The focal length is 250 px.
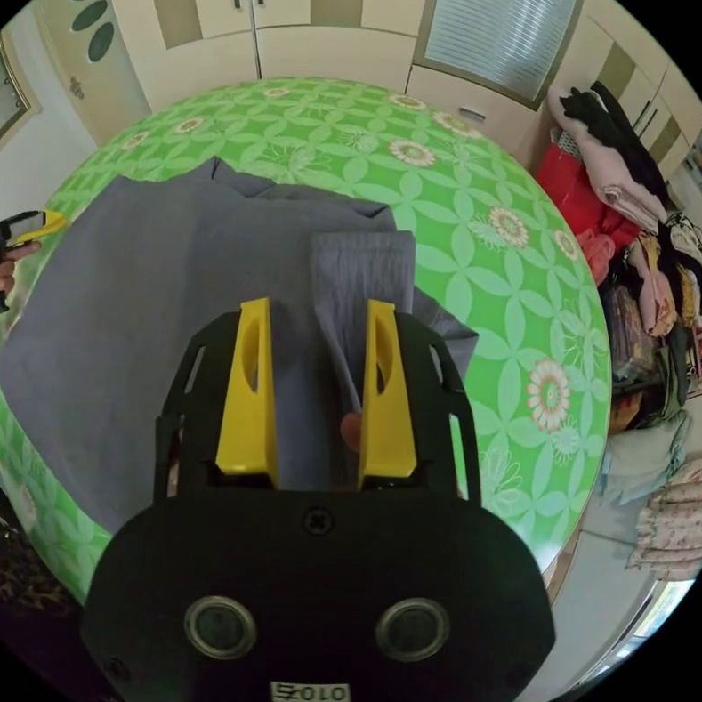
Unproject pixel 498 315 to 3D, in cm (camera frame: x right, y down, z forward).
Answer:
(17.2, -3.9, 26.3)

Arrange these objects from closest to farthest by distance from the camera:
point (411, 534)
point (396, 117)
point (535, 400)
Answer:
1. point (411, 534)
2. point (535, 400)
3. point (396, 117)

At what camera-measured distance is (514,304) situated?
0.888ft

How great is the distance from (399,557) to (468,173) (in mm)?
477

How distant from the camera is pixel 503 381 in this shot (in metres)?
0.244

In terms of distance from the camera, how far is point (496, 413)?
0.235m

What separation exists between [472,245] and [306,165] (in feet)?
0.819

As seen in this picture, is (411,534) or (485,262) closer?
(411,534)

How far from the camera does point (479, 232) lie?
292 millimetres

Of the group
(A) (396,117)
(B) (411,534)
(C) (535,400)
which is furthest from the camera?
(A) (396,117)

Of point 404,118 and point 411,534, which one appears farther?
point 404,118

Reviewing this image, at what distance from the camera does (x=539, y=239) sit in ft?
1.024

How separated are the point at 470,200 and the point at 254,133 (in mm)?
370

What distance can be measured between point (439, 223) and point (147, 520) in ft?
1.171

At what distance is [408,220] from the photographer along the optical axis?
27.9cm

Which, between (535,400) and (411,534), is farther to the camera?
(535,400)

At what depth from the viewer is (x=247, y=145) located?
29.2 centimetres

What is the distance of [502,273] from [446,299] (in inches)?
4.03

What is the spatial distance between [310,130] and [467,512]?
493 mm

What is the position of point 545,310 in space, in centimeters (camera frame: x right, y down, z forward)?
(26.2, -4.9, 27.7)

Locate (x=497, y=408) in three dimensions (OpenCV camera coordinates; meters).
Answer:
(0.154, 0.061, 0.236)

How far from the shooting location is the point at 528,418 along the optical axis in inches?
9.40

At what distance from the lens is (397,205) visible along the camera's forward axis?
0.283m
